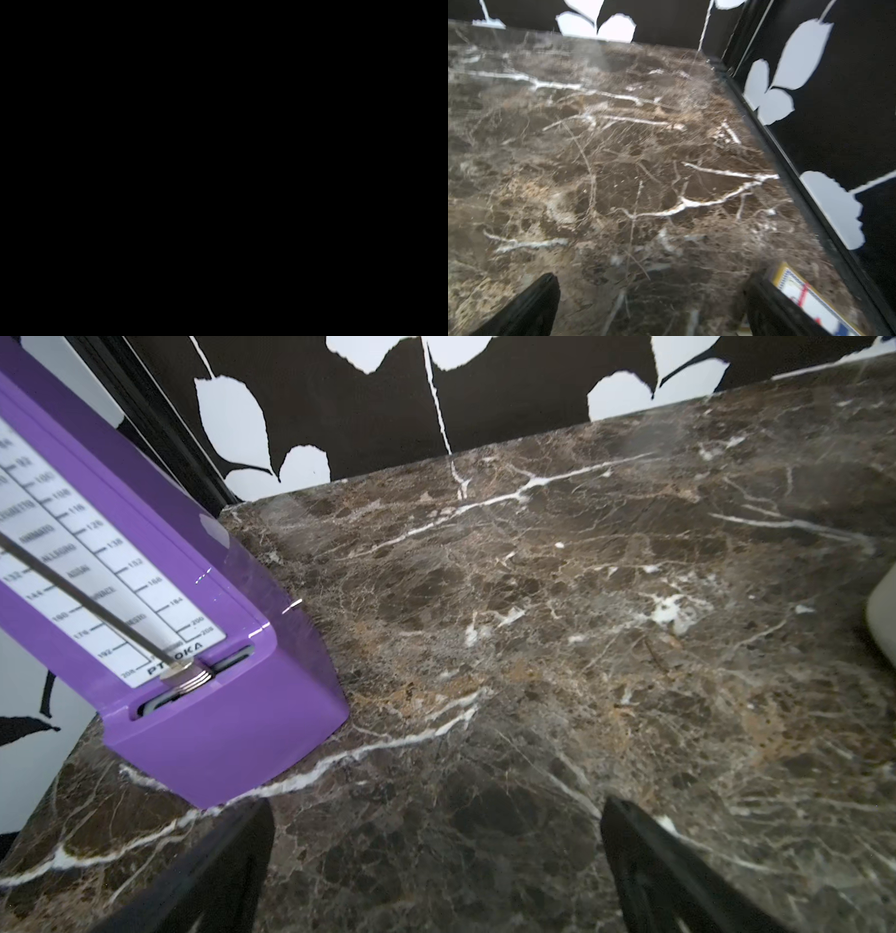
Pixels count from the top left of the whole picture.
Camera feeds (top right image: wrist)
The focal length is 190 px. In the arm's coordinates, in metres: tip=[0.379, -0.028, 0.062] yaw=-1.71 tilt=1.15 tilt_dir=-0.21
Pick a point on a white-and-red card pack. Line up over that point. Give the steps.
White-and-red card pack: pixel (810, 300)
Spot straight below the gripper: (638, 295)
Error right in the picture ≈ 0.119 m
Error up in the picture ≈ -0.003 m
Picture right, in the arm's axes = (cos(yaw), sin(yaw)) = (cos(-1.71), sin(-1.71)) = (-0.139, -0.990)
Picture up, in the arm's axes = (-sin(yaw), cos(yaw)) = (0.990, -0.139)
Move = error right · picture right + error up · picture up = 0.119 · (-0.139, -0.990) + (-0.003) · (0.990, -0.139) = (-0.020, -0.117) m
New position = tip + move = (0.379, -0.028) + (-0.020, -0.117) = (0.359, -0.145) m
Distance to move = √((-0.020)² + (-0.117)²) = 0.119 m
Lined up before the move (within 0.02 m)? 0.119 ≥ 0.02, so no
